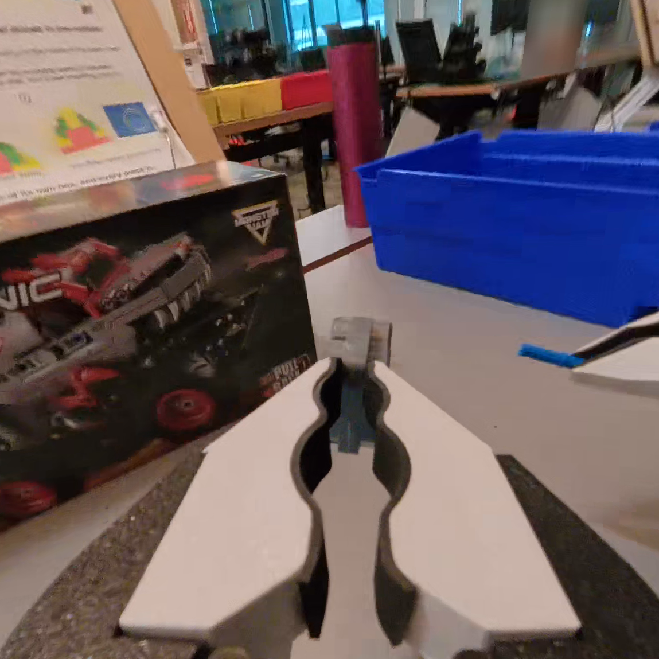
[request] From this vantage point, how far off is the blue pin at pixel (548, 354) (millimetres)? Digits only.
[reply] 181
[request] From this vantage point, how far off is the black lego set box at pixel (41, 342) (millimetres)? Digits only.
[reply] 236
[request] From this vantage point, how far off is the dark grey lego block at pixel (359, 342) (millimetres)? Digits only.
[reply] 160
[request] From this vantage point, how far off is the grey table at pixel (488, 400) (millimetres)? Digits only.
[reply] 297
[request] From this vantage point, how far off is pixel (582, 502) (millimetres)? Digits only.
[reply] 213
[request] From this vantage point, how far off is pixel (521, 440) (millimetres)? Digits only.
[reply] 259
